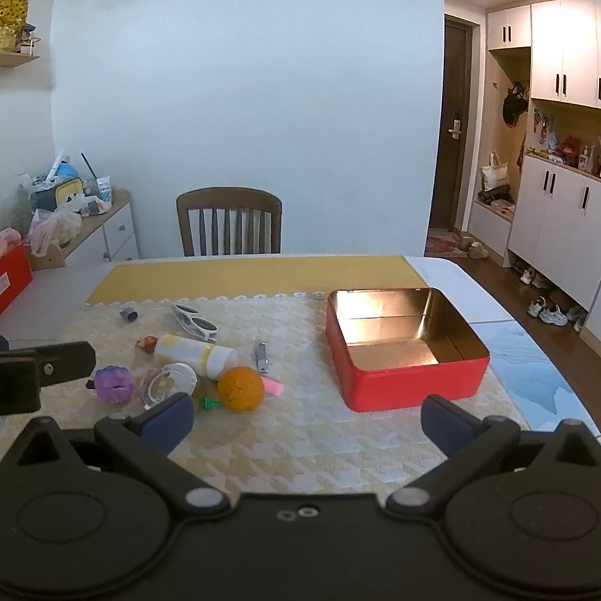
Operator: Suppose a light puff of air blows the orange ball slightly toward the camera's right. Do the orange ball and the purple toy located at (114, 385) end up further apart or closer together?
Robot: further apart
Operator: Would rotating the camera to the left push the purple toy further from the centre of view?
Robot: no
